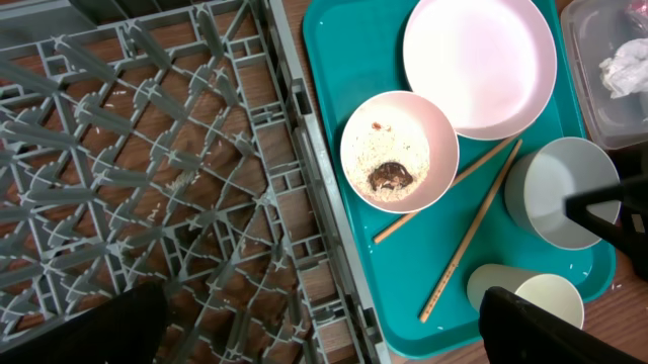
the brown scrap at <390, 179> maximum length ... 4.4 cm
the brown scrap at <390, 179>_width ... 2.8 cm
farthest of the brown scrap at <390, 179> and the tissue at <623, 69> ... the tissue
